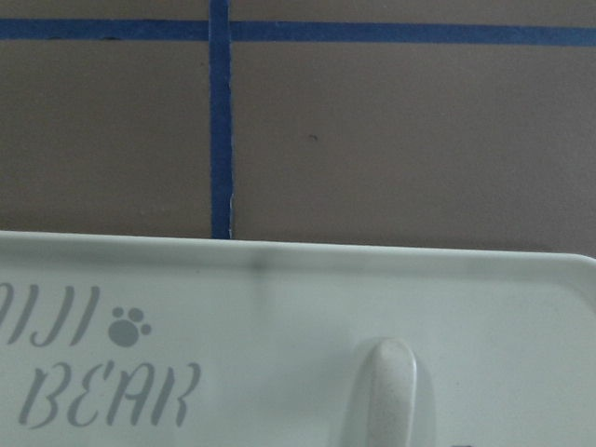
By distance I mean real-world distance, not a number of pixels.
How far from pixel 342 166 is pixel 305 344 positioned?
79 millimetres

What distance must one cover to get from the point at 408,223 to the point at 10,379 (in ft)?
0.564

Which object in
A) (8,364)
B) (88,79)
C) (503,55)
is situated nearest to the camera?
(8,364)

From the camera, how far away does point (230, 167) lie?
18.9 centimetres

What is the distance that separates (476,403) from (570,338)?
51 millimetres

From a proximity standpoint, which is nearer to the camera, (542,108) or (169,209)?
(169,209)

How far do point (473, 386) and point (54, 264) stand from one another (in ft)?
0.585

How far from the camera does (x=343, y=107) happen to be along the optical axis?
0.197m

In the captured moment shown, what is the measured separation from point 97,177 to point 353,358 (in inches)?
5.17

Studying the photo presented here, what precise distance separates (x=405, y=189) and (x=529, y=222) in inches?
2.34

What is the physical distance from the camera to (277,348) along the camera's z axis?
176 millimetres

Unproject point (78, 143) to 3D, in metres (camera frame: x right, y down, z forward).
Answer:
(-0.093, -0.035, 0.184)

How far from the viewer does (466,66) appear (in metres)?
0.206

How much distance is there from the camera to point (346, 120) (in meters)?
0.197

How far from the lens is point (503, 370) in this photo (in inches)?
7.22

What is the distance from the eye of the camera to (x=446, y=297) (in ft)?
0.610

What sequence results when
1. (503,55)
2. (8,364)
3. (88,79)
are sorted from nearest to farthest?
1. (8,364)
2. (88,79)
3. (503,55)

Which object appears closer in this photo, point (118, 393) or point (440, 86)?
point (118, 393)

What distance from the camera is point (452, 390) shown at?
18.0 cm

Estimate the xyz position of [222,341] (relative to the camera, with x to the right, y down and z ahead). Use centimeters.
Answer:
(-3.1, 4.6, 17.5)

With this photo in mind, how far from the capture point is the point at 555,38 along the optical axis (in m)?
0.212

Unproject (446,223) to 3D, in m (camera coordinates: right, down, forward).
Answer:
(0.066, -0.001, 0.194)

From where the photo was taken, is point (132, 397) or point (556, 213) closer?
point (132, 397)
